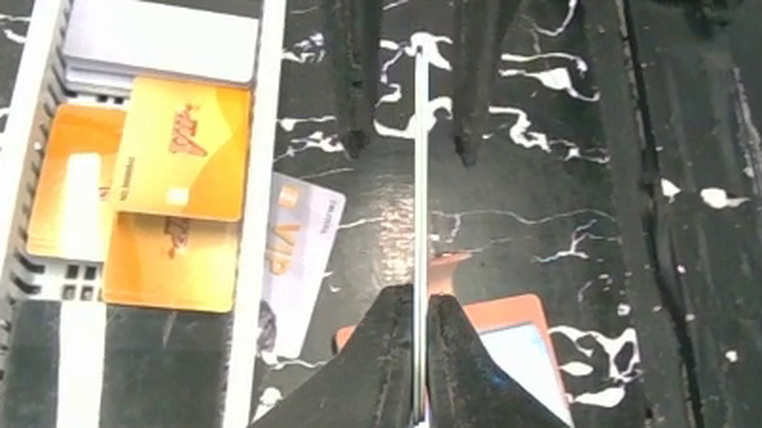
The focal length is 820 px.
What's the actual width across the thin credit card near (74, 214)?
29 mm

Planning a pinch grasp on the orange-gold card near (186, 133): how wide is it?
54 mm

